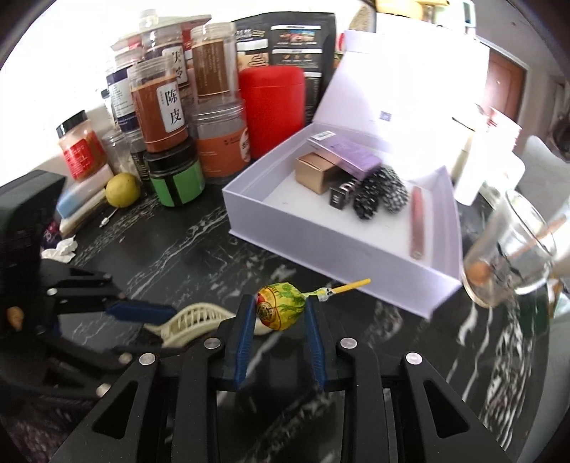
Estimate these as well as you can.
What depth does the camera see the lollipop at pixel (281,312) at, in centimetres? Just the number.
11.3

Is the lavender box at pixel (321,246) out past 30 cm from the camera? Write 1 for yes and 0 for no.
0

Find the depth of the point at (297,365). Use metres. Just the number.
0.148

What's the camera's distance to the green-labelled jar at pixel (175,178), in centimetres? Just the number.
23.8

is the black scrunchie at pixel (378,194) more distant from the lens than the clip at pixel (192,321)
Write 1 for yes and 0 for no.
1

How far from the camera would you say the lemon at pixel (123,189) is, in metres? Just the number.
0.252

